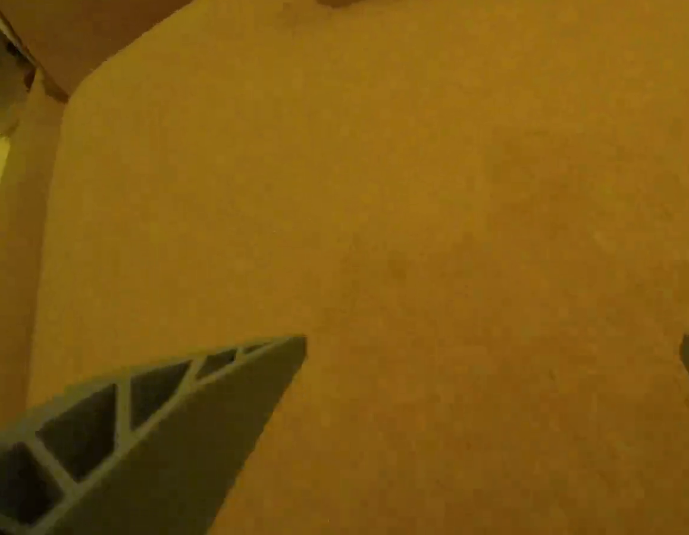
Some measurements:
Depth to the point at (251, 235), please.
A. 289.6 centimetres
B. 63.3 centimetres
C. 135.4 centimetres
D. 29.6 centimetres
D

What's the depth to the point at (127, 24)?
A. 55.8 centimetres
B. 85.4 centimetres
A

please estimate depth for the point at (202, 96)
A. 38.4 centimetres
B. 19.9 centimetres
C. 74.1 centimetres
A

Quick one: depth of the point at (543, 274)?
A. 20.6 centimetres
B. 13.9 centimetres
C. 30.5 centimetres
A

